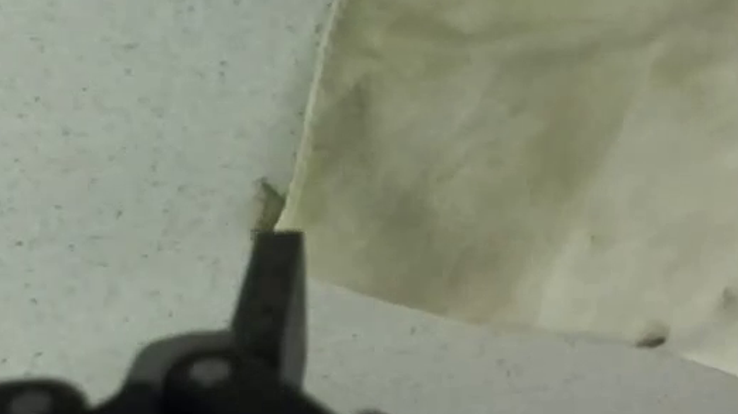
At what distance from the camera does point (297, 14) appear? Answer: It's about 13.0 in away.
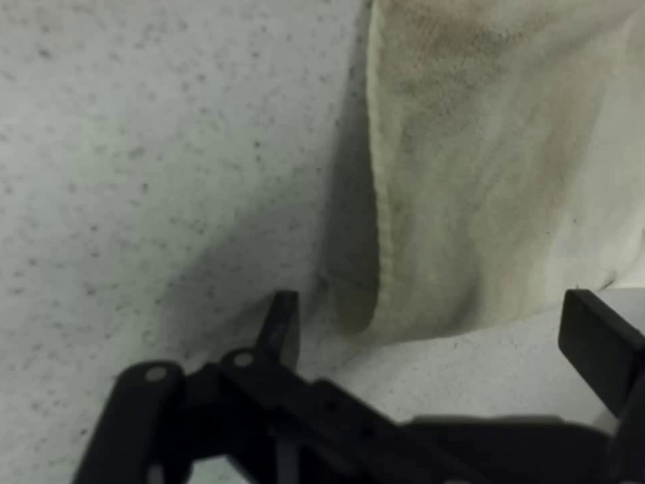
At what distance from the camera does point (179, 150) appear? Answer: It's about 4.7 in away.
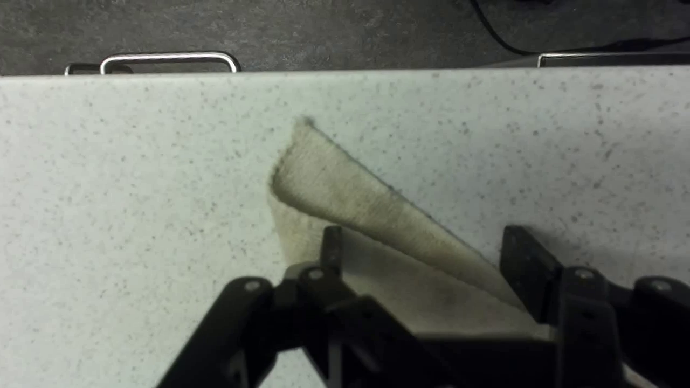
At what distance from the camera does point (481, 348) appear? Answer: It's about 3.6 in away.
